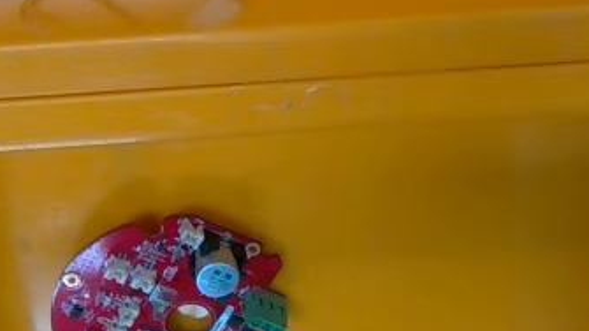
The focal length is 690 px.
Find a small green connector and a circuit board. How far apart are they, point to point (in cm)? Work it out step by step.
Small green connector: at (261, 310), depth ≈ 27.0 cm
Circuit board: at (206, 298), depth ≈ 27.1 cm
Gap in the image plane ≈ 2.2 cm
Depth gap = 27.1 - 27.0 = 0.1 cm
Distance = sqrt(gap in the image plane^2 + depth gap^2) = sqrt(2.2^2 + 0.1^2) = 2.2 cm
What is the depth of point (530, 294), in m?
0.286
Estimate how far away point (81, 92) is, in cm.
18.4
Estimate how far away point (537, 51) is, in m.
0.182
